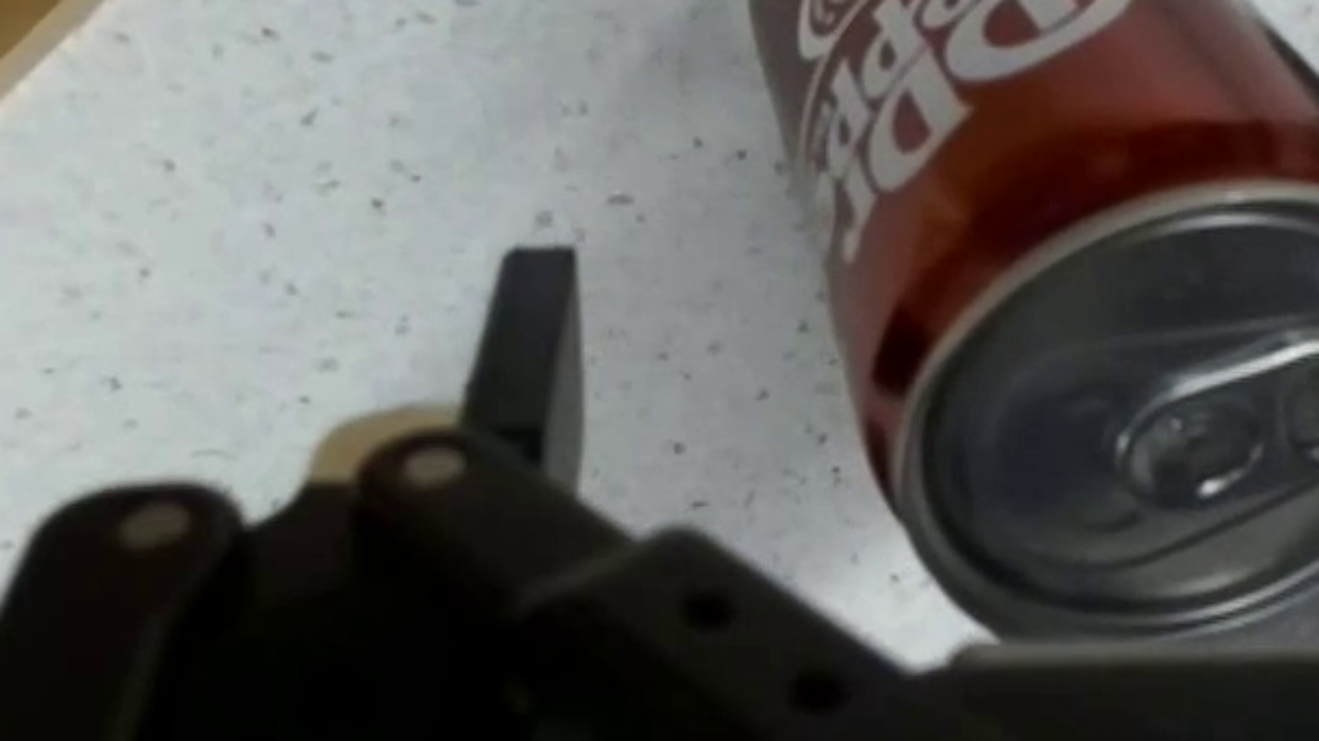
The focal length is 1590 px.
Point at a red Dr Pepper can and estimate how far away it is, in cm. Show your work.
Position in the image: (1152, 290)
Opposite edges: (865, 439), (1288, 49)
Apparent size = sqrt((1288 - 865)^2 + (439 - 49)^2) = 575 px
Actual size ≈ 5.2 cm
Depth = focal length * actual size / apparent size = 1590 * 5.2 / 575 = 14.4 cm
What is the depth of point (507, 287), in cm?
14.6
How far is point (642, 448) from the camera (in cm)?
26.9
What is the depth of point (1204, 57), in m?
0.142
